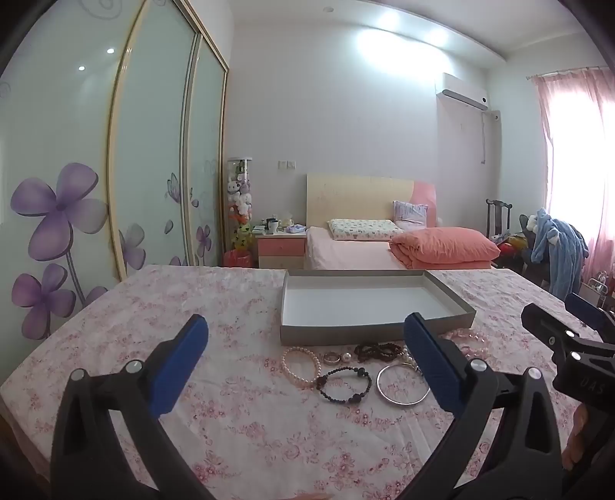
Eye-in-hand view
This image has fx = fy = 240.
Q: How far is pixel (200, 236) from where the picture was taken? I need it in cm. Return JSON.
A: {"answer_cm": 178.9}
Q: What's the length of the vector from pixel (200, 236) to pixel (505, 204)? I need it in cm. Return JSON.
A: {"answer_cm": 324.4}
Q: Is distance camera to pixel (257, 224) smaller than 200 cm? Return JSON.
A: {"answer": false}
